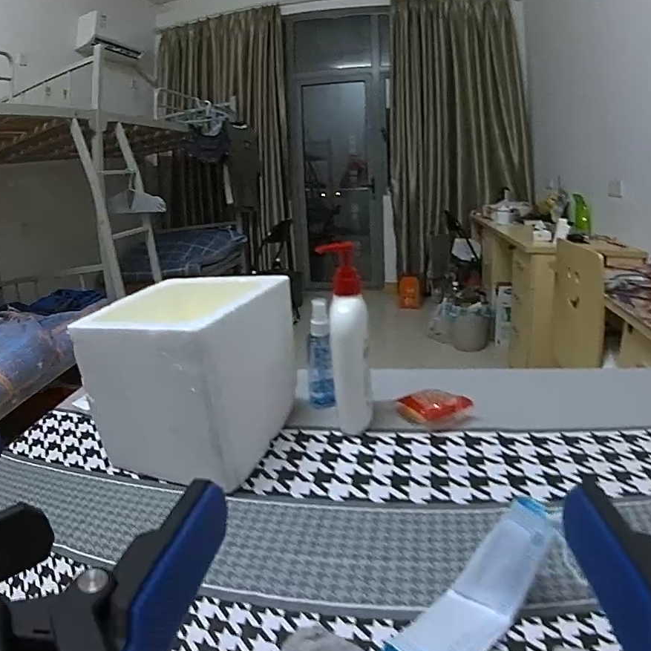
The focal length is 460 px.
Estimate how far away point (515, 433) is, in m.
0.47
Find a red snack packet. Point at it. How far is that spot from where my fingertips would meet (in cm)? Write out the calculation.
Where the fingertips would meet: pixel (397, 484), depth ~ 12.9 cm
Red snack packet: pixel (427, 404), depth ~ 49.5 cm
Ahead = object depth - fingertip depth = 49.5 - 12.9 = 36.6 cm
Right of the fingertips ~ 3.6 cm
Down from the fingertips ~ 1.3 cm
Total distance = sqrt(ahead**2 + right**2 + down**2) = sqrt(36.6**2 + 3.6**2 + 1.3**2) = 36.8 cm
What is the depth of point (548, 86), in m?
2.80
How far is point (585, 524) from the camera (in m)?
0.10
